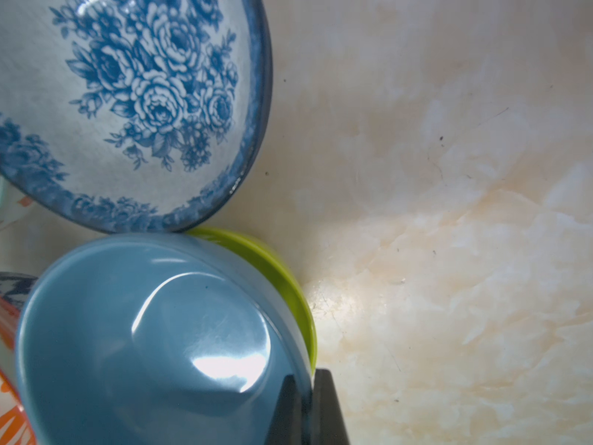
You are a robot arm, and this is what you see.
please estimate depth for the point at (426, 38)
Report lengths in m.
approximately 0.130 m
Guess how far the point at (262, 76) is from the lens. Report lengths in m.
approximately 0.080 m
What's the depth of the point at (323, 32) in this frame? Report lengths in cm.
approximately 13.4 cm
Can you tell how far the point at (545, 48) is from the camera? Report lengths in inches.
approximately 5.0 in
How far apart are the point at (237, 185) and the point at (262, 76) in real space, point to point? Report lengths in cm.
approximately 3.5 cm
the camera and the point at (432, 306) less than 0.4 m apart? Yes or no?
yes
